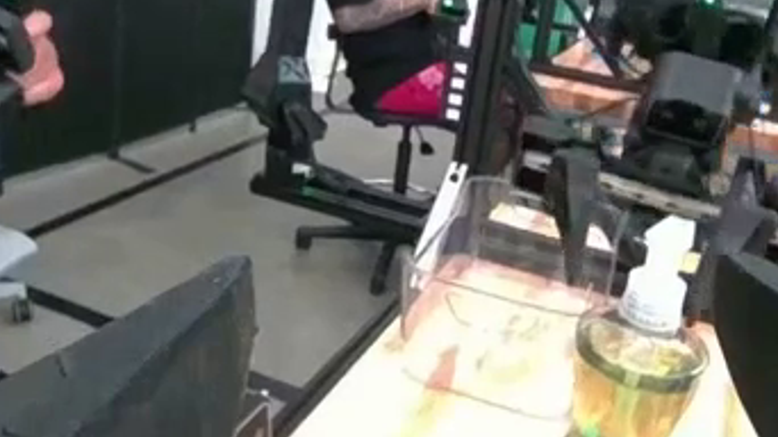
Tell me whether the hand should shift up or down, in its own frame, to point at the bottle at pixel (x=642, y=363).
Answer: down
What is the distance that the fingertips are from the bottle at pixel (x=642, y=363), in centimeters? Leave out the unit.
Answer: 26.0
